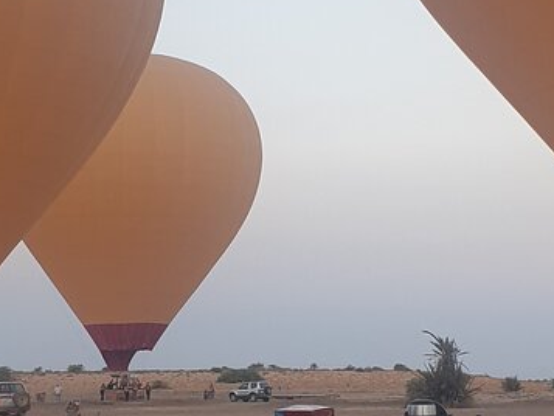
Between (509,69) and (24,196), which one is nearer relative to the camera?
(509,69)

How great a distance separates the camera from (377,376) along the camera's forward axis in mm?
77237

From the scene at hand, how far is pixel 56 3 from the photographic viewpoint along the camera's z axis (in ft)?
78.7

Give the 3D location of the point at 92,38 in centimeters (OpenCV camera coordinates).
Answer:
(-381, -350, 2498)

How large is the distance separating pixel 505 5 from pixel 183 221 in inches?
782

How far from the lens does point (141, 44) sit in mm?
27092

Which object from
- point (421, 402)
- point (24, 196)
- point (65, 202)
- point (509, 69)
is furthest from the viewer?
point (65, 202)

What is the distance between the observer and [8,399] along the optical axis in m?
33.2

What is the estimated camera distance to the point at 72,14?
2430 cm

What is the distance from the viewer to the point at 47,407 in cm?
4332

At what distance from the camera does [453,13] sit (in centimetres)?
2098

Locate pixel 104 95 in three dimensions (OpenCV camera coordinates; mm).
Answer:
(-3685, -2408, 25916)

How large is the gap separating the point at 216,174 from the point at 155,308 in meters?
4.65

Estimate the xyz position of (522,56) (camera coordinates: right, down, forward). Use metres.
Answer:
(4.07, -2.51, 20.05)

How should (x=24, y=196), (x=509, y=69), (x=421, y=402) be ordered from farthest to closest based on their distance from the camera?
(x=24, y=196) → (x=509, y=69) → (x=421, y=402)

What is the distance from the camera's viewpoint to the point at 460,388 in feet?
117

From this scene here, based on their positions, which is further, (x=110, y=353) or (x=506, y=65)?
(x=110, y=353)

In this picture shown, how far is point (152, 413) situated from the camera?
3587 cm

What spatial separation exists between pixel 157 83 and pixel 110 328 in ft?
26.2

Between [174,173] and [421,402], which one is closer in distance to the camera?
[421,402]

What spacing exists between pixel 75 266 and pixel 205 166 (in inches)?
202

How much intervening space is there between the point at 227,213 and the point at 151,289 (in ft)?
11.7

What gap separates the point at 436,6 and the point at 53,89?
8027 mm
